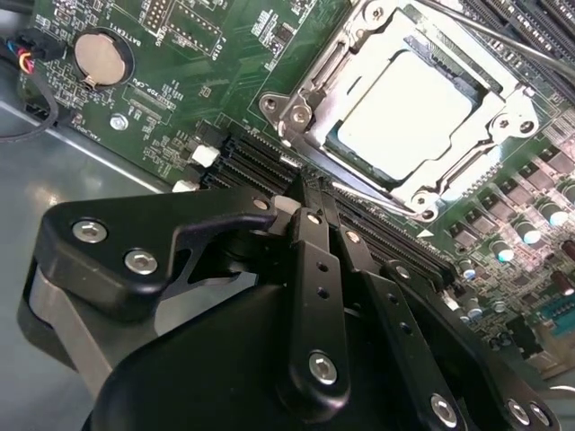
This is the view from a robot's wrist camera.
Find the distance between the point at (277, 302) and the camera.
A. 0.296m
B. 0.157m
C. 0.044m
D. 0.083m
D
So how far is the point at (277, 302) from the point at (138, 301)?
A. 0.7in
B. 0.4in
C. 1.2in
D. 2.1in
C
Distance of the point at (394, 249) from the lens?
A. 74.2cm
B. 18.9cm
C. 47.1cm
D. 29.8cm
B
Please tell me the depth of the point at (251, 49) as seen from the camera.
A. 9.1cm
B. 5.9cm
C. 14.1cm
C
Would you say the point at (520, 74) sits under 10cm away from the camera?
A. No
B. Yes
A
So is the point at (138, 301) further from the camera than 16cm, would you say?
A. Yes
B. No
B
